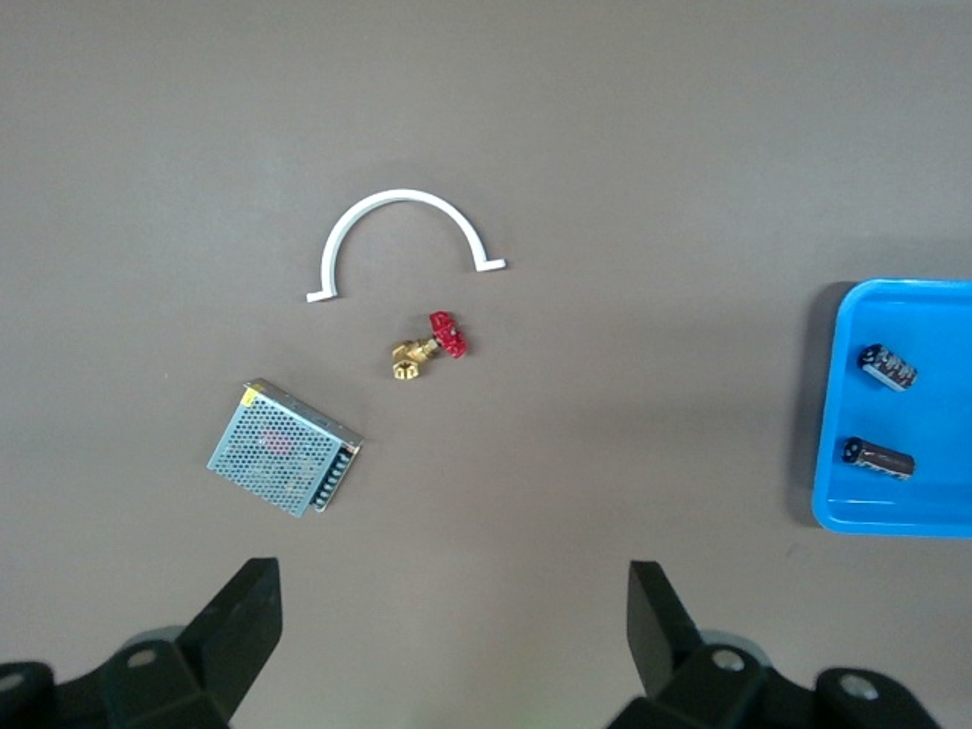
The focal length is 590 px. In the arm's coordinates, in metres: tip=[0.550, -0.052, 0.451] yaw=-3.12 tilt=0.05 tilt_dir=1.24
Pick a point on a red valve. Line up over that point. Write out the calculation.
Red valve: at (447, 334)
Spot straight below the gripper: (488, 371)
Error right in the picture ≈ -0.039 m
Error up in the picture ≈ 0.043 m
Picture right, in the arm's axes = (cos(yaw), sin(yaw)) = (cos(-3.12), sin(-3.12)) = (-1.000, -0.022)
Picture up, in the arm's axes = (-sin(yaw), cos(yaw)) = (0.022, -1.000)
Move = error right × picture right + error up × picture up = -0.039 × (-1.000, -0.022) + 0.043 × (0.022, -1.000) = (0.040, -0.042) m
Target = tip + move = (0.550, -0.052) + (0.040, -0.042) = (0.590, -0.094) m
Distance to move = √(0.040² + (-0.042)²) = 0.058 m
Already lined up (within 0.02 m)? 0.058 ≥ 0.02, so no
